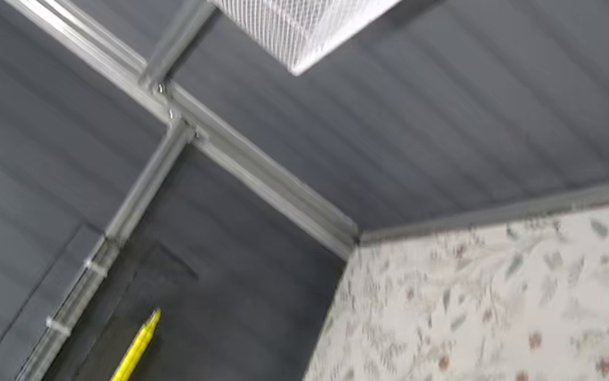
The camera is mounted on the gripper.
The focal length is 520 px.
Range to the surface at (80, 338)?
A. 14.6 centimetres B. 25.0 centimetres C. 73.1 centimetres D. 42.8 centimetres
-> C
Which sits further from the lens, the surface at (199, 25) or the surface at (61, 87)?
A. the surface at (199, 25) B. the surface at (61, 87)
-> B
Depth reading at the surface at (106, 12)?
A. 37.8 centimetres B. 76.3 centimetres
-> B
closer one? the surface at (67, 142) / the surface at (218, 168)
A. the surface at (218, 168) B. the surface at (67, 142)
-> B
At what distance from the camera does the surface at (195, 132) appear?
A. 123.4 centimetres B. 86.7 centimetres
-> B
